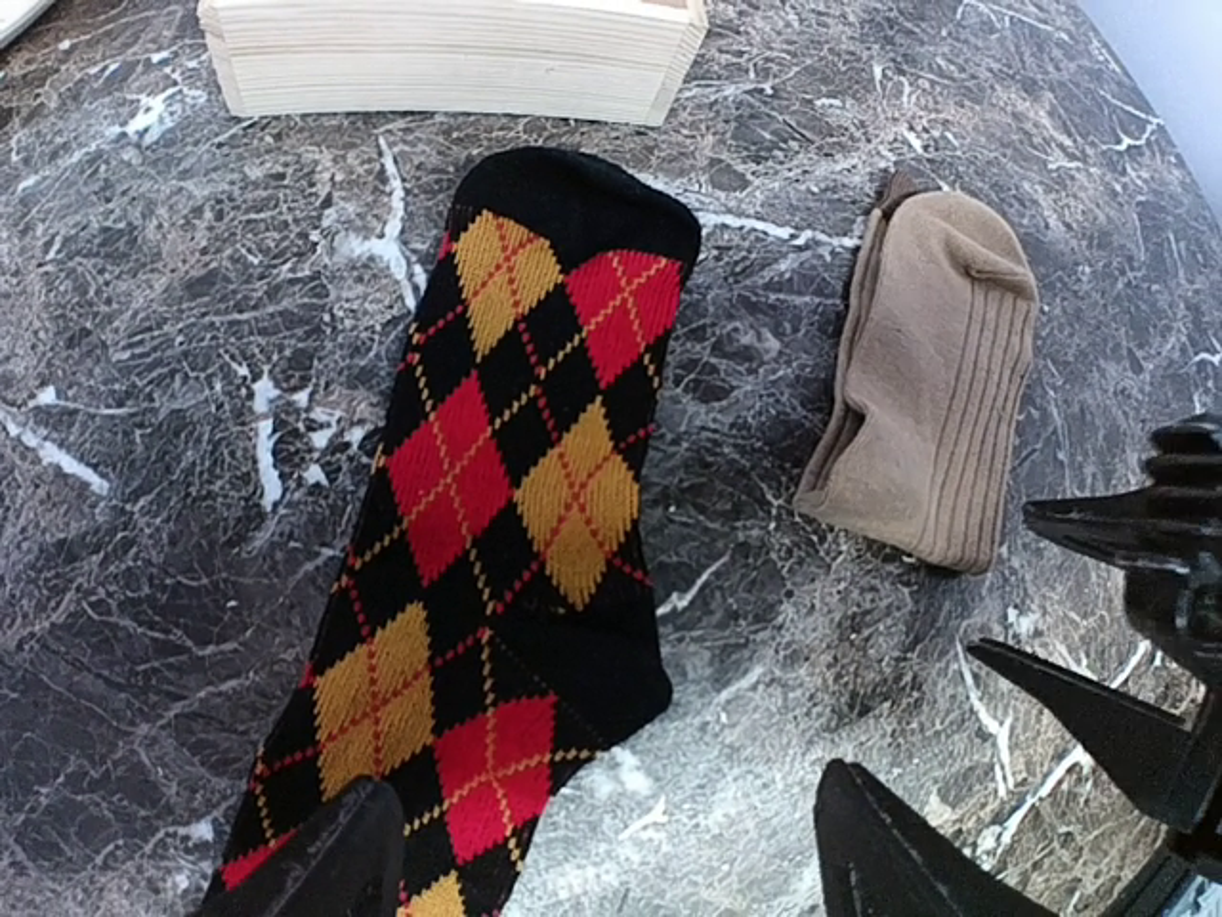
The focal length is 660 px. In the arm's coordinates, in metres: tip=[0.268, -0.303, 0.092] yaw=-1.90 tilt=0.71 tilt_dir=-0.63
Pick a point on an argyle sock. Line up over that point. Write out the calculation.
Argyle sock: at (485, 658)
Going straight down, the gripper lands at: (544, 739)
Error right in the picture ≈ -0.014 m
Error up in the picture ≈ 0.020 m
Picture right, in the arm's axes = (cos(yaw), sin(yaw)) = (cos(-1.90), sin(-1.90)) = (-0.323, -0.946)
Picture up, in the arm's axes = (-sin(yaw), cos(yaw)) = (0.946, -0.323)
Move = error right × picture right + error up × picture up = -0.014 × (-0.323, -0.946) + 0.020 × (0.946, -0.323) = (0.023, 0.007) m
Goal = tip + move = (0.268, -0.303) + (0.023, 0.007) = (0.291, -0.296) m
Length of the move = √(0.023² + 0.007²) = 0.024 m
Lined up before moving (within 0.02 m)? 0.024 ≥ 0.02, so no
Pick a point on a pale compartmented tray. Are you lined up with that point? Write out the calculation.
Pale compartmented tray: at (562, 58)
Going straight down, the gripper lands at: (544, 739)
Error right in the picture ≈ 0.001 m
Error up in the picture ≈ 0.201 m
Picture right, in the arm's axes = (cos(yaw), sin(yaw)) = (cos(-1.90), sin(-1.90)) = (-0.323, -0.946)
Picture up, in the arm's axes = (-sin(yaw), cos(yaw)) = (0.946, -0.323)
Move = error right × picture right + error up × picture up = 0.001 × (-0.323, -0.946) + 0.201 × (0.946, -0.323) = (0.190, -0.066) m
Goal = tip + move = (0.268, -0.303) + (0.190, -0.066) = (0.458, -0.369) m
Length of the move = √(0.190² + (-0.066)²) = 0.201 m
Lined up (within 0.02 m)? 0.201 ≥ 0.02, so no
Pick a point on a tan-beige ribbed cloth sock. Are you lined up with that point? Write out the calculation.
Tan-beige ribbed cloth sock: at (905, 472)
Going straight down, the gripper lands at: (544, 739)
Error right in the picture ≈ 0.114 m
Error up in the picture ≈ 0.072 m
Picture right, in the arm's axes = (cos(yaw), sin(yaw)) = (cos(-1.90), sin(-1.90)) = (-0.323, -0.946)
Picture up, in the arm's axes = (-sin(yaw), cos(yaw)) = (0.946, -0.323)
Move = error right × picture right + error up × picture up = 0.114 × (-0.323, -0.946) + 0.072 × (0.946, -0.323) = (0.031, -0.131) m
Goal = tip + move = (0.268, -0.303) + (0.031, -0.131) = (0.299, -0.434) m
Length of the move = √(0.031² + (-0.131)²) = 0.135 m
Lined up (within 0.02 m)? 0.135 ≥ 0.02, so no
